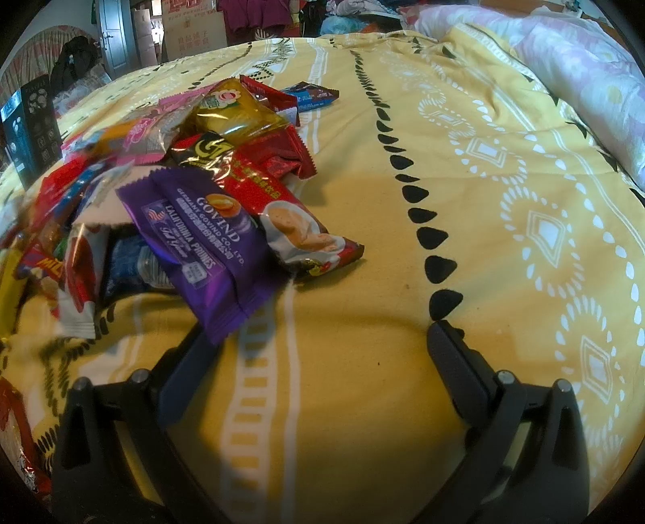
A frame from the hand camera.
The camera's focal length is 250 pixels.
depth from camera for the point at (x=185, y=105)
=> 5.6 in.
The point at (x=375, y=275) or the point at (x=398, y=434), which one's closer?
=> The point at (x=398, y=434).
Depth of the point at (x=238, y=390) from the viewer?
=> 3.1 in.
What's the range from the camera to the point at (x=180, y=271)?
=> 3.0 in.
